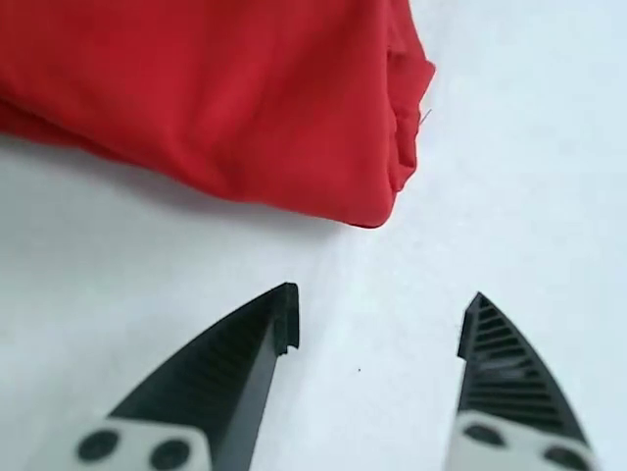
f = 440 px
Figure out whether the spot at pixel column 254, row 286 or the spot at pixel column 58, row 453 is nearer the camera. the spot at pixel column 58, row 453
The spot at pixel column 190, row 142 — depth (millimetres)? ~128 mm
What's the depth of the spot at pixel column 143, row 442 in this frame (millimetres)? ~73 mm
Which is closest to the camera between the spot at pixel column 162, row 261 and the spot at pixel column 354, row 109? the spot at pixel column 354, row 109
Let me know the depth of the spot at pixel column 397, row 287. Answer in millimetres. ~177 mm
